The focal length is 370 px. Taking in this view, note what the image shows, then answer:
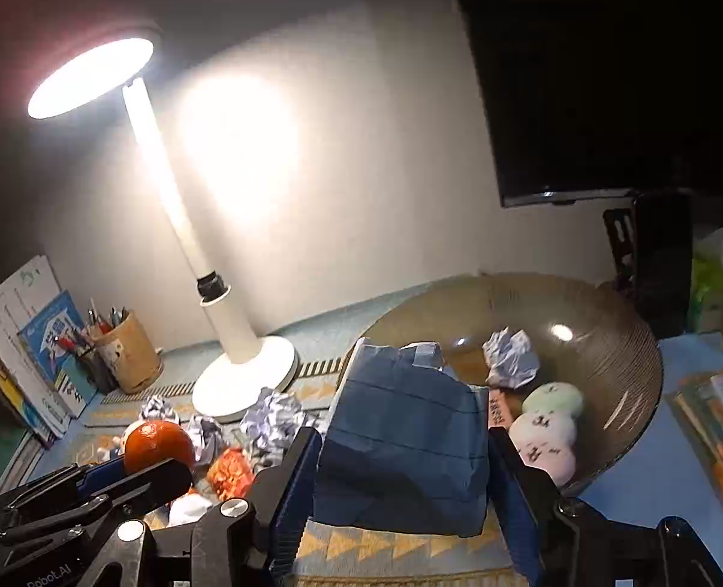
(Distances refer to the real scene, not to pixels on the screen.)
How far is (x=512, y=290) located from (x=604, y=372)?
0.14 meters

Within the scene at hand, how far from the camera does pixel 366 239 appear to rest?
1.528 ft

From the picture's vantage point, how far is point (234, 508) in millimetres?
69

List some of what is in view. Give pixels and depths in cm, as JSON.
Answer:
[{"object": "paper ball", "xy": [511, 359], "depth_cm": 31.0}]

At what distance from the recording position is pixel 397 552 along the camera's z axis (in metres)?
0.22

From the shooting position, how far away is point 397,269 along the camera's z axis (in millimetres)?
478

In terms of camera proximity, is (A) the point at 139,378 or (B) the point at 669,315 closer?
(B) the point at 669,315

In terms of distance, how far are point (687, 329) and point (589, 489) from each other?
0.26 m

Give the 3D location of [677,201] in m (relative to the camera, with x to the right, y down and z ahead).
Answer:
(0.306, -0.106, 0.259)

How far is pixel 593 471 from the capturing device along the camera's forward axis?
0.541ft

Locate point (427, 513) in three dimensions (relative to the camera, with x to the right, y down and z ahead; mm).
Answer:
(18, 62, 90)

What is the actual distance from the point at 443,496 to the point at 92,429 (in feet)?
2.15

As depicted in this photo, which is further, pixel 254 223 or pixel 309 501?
pixel 254 223

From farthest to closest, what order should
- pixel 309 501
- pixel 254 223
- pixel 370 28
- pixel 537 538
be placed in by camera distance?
pixel 254 223 → pixel 370 28 → pixel 309 501 → pixel 537 538

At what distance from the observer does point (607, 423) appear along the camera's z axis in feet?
0.73

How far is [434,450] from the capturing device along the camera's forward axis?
8.9cm

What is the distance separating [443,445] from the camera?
3.53 inches

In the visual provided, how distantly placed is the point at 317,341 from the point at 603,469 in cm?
40.5
